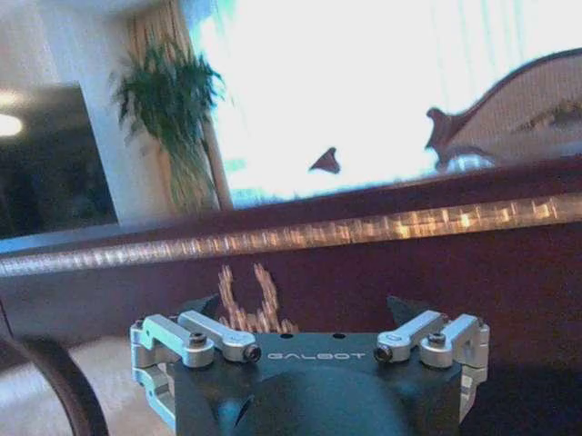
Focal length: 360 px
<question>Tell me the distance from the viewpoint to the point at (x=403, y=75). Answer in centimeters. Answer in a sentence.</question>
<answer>That's 229 cm.</answer>
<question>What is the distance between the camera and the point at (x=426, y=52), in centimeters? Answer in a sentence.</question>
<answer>It's roughly 221 cm from the lens.</answer>
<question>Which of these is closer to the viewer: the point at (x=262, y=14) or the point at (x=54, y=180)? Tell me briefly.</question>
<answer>The point at (x=54, y=180), by the look of it.</answer>
